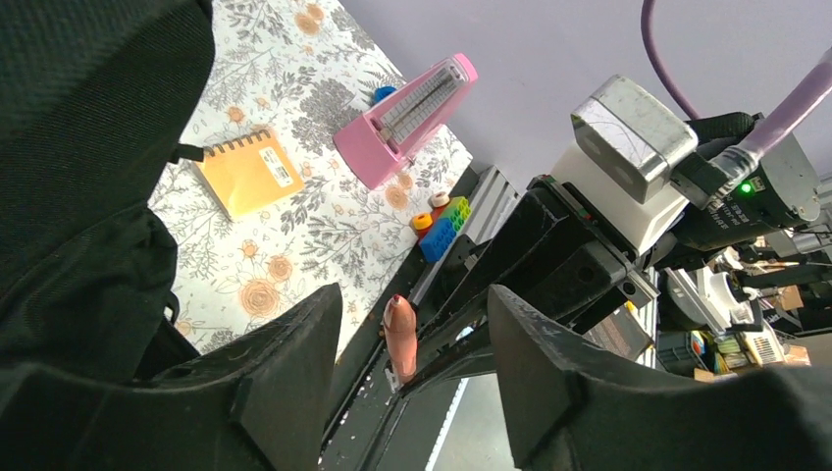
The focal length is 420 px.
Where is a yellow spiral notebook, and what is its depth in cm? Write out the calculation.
Location: (246, 172)
Endpoints: (232, 139), (263, 206)
Apparent size = √((263 - 232)² + (206 - 139)²) = 74 px
Physical size ≈ 8.4 cm
Distance = focal length × physical size / apparent size = 420 × 8.4 / 74 = 47.7 cm
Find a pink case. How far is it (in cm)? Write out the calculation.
Location: (377, 156)
Endpoints: (349, 165), (476, 74)
Apparent size = √((476 - 349)² + (165 - 74)²) = 156 px
Physical size ≈ 20.6 cm
Distance = focal length × physical size / apparent size = 420 × 20.6 / 156 = 55.5 cm
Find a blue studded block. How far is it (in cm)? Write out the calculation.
Location: (435, 244)
Endpoints: (424, 257), (451, 222)
Apparent size = √((451 - 424)² + (257 - 222)²) = 44 px
Physical size ≈ 6.6 cm
Distance = focal length × physical size / apparent size = 420 × 6.6 / 44 = 63.0 cm
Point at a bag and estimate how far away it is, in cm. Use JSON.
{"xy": [108, 59], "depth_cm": 14.0}
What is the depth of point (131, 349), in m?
0.217
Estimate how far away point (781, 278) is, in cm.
113.4
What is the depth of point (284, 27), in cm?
61.2
